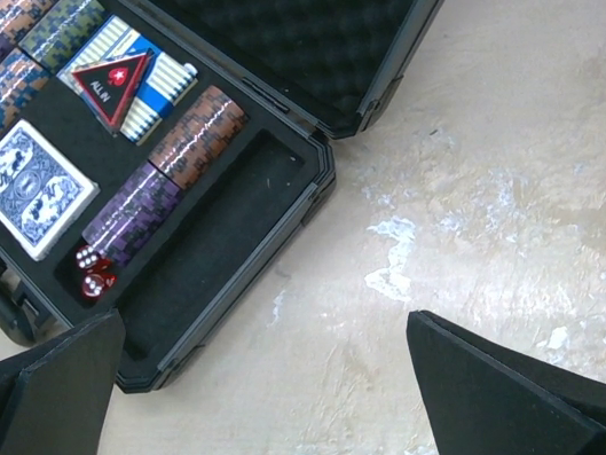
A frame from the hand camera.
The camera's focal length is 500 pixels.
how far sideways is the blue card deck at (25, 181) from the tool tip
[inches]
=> left: 6.9
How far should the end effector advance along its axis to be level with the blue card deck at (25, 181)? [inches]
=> 7.7
